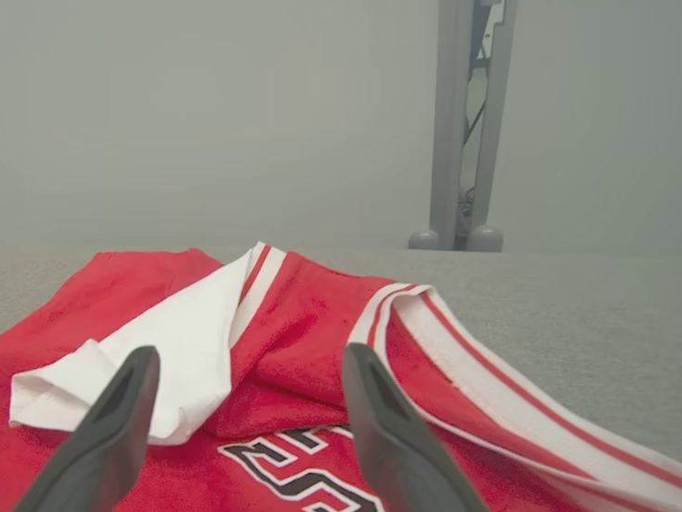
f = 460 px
The spot at (x=574, y=90) is how far from the camera?
543 millimeters
Does the spot at (x=151, y=183) appear deeper in the image than the spot at (x=371, y=98)?
yes
what's the gap in depth from the spot at (x=562, y=426) to the spot at (x=373, y=36)
345 millimeters
I want to know how far the spot at (x=355, y=218) is from the camera.
639 millimeters
So how far away from us is the spot at (x=279, y=468) in this picture?
177 millimeters
Could you work out the distance between the spot at (x=355, y=218) and the spot at (x=373, y=36)?
221 millimeters
